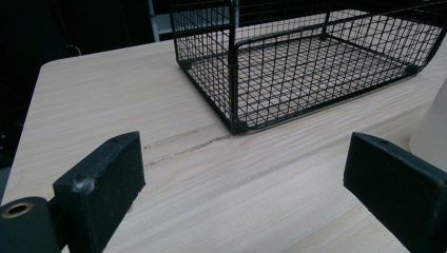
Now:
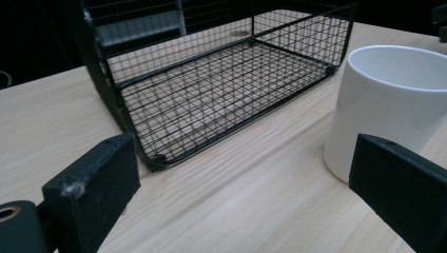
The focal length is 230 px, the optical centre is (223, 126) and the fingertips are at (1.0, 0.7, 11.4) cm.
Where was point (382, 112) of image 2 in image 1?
out of view
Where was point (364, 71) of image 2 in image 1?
out of view
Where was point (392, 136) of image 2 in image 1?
out of view
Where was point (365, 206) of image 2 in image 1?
out of view
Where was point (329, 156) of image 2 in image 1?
[416, 148]
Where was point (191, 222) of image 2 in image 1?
[274, 182]
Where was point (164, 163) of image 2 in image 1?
[248, 128]
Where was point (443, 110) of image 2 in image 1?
out of view
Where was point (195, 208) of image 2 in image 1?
[277, 170]
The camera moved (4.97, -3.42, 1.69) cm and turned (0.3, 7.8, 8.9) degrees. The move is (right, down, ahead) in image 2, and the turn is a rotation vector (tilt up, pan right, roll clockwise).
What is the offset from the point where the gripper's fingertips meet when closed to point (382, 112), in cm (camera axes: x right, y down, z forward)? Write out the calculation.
In image 1: out of view, so can't triangulate
Estimated depth ≈ 14.7 cm
Right of the camera = (x − centre x) × depth ÷ focal length = (382 − 223) × 14.7 ÷ 230 = 10.2 cm
Down from the camera = (y − centre y) × depth ÷ focal length = (112 − 126) × 14.7 ÷ 230 = -0.9 cm
Offset = (right, down, depth) − fingertips = (10.2, -0.9, 14.7) − (1.0, 0.7, 11.4) = (9.2, -1.6, 3.3) cm
If I closed now, would that point be between the fingertips? no
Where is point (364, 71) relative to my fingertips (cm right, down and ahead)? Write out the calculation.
In image 1: out of view, so can't triangulate
Estimated depth ≈ 19.3 cm
Right of the camera = (x − centre x) × depth ÷ focal length = (364 − 223) × 19.3 ÷ 230 = 11.8 cm
Down from the camera = (y − centre y) × depth ÷ focal length = (71 − 126) × 19.3 ÷ 230 = -4.6 cm
Offset = (right, down, depth) − fingertips = (11.8, -4.6, 19.3) − (1.0, 0.7, 11.4) = (10.8, -5.3, 7.9) cm
If I closed now, would that point be between the fingertips? no
